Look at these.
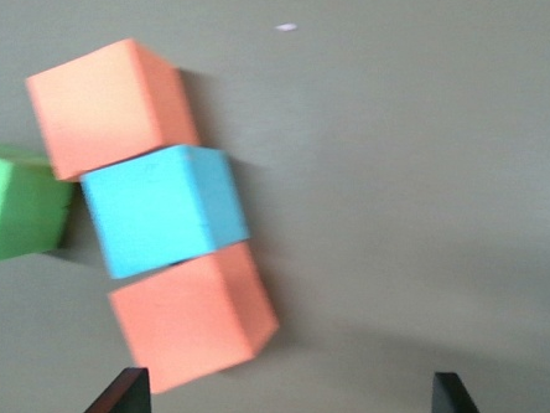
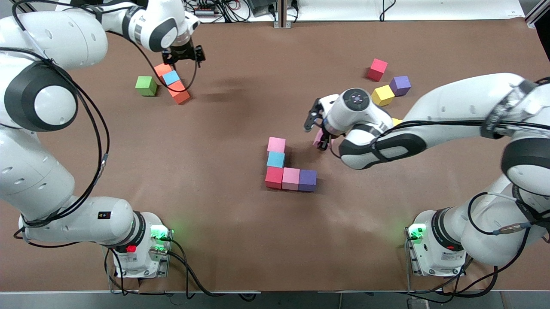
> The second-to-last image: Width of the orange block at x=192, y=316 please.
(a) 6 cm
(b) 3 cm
(a) 6 cm
